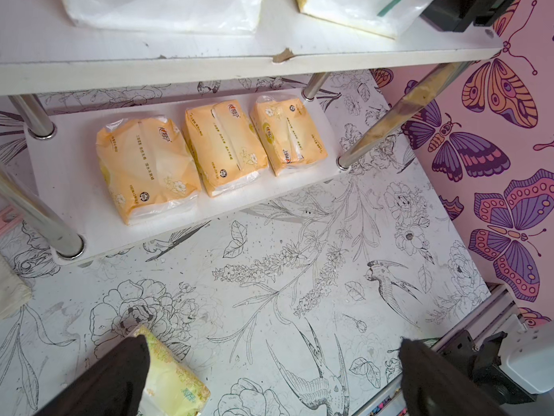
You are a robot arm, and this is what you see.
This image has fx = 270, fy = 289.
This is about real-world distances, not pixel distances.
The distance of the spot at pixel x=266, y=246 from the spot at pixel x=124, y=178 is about 24.9 centimetres.
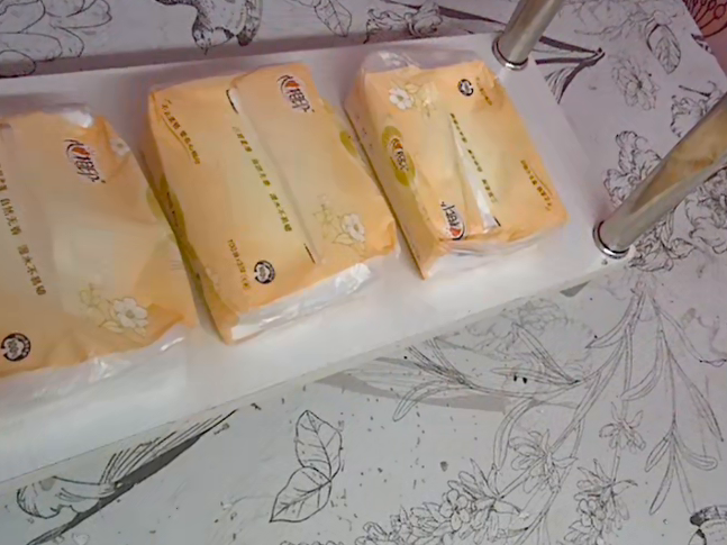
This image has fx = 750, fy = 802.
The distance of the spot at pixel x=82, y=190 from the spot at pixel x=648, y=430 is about 39.3 centimetres.
